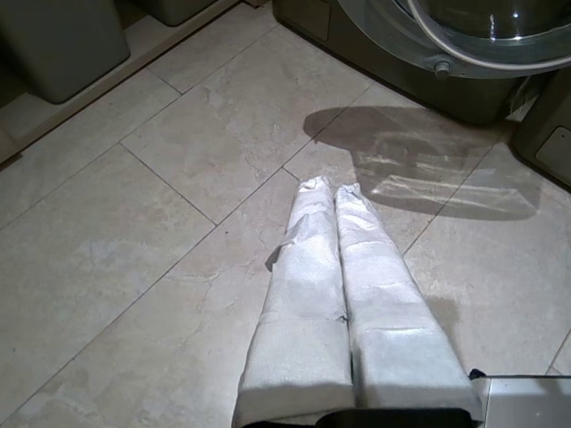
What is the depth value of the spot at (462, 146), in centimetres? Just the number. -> 107.0
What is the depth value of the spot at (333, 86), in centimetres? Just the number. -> 117.0
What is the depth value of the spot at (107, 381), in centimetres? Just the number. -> 81.2
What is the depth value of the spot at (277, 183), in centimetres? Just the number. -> 102.0
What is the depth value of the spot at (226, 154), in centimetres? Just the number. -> 106.0
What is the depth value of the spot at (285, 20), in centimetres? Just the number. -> 126.3
